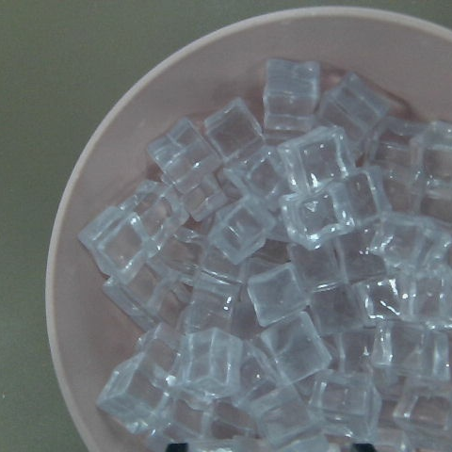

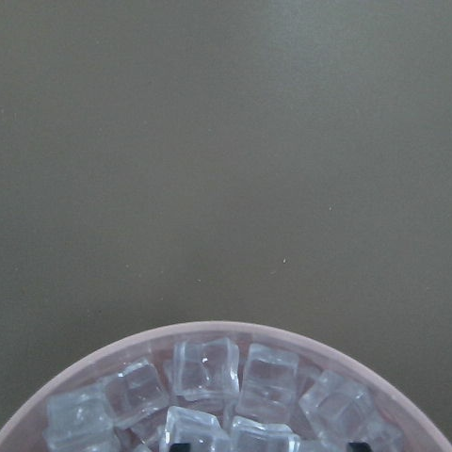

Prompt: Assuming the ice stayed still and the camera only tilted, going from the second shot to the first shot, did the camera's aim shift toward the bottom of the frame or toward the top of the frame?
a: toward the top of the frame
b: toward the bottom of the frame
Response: b

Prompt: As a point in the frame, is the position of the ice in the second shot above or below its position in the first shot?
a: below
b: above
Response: a

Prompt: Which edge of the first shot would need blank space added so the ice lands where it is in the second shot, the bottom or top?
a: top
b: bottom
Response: a

